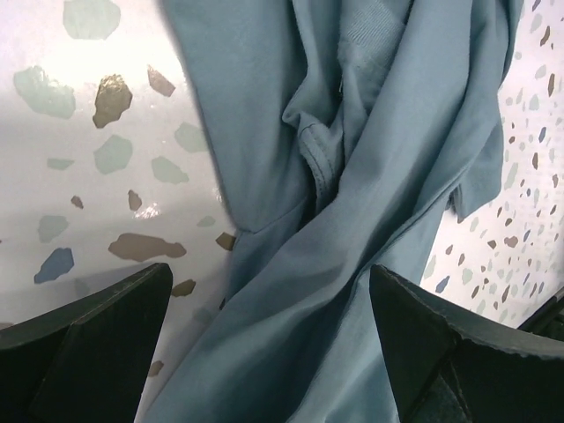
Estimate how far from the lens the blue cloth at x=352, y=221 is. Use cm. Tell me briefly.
Around 15.3 cm.
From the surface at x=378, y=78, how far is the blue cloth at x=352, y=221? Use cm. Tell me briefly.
Somewhere around 6.7 cm.
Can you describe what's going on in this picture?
A crumpled, muted blue cloth lies in folds across a pale surface scattered with brown, grey-green and bluish flecks. Two dark gripper fingers reach in from the lower corners of the view, on either side of part of the cloth.
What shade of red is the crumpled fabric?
Blue
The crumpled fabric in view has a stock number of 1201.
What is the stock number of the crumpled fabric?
The fabric's stock number is 1201.
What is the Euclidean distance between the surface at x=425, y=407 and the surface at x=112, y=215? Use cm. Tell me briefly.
Roughly 12.6 cm.
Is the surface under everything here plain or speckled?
Speckled
